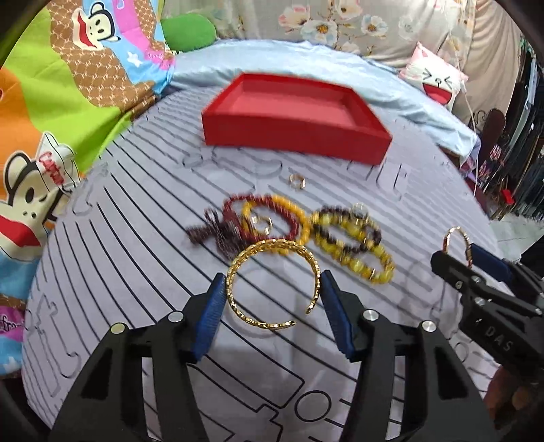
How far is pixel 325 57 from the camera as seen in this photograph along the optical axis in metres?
0.76

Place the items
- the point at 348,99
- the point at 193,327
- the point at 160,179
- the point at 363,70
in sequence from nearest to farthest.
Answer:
1. the point at 193,327
2. the point at 160,179
3. the point at 348,99
4. the point at 363,70

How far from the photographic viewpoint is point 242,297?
14.8 cm

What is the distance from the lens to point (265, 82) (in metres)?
0.37

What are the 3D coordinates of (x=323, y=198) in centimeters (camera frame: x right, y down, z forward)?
(5.5, -2.4, 21.5)

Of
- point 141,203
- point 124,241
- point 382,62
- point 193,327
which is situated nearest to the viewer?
point 193,327

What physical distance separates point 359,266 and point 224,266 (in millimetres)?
114

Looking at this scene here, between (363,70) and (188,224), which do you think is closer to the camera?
(188,224)

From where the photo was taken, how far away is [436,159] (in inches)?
12.18

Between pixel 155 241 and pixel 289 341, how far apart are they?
14.2cm

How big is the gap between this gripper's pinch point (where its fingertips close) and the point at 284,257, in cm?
4.4

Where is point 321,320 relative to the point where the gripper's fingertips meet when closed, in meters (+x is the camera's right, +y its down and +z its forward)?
(0.037, 0.039, 0.009)

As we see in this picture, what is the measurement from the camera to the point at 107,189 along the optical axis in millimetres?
200

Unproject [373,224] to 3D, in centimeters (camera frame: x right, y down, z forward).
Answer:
(10.4, 0.3, 19.4)

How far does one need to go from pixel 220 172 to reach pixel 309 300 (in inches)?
6.45

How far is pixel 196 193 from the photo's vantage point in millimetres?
207

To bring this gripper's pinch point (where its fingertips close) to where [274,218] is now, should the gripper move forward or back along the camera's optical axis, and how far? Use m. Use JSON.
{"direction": "forward", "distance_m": 0.064}

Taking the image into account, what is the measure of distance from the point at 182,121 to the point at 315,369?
0.38 m

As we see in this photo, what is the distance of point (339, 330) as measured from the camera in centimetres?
7.6

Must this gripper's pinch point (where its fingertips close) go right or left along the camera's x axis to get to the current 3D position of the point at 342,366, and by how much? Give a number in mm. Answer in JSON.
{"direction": "right", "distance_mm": 52}

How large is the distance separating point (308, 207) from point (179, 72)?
1.802ft

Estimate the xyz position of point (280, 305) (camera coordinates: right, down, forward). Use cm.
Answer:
(0.7, 6.3, 14.7)

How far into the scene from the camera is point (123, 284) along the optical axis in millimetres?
140

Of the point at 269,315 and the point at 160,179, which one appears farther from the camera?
the point at 160,179

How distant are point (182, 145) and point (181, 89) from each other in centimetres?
35.8

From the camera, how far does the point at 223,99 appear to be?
0.28m

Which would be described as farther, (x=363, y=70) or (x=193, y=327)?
(x=363, y=70)
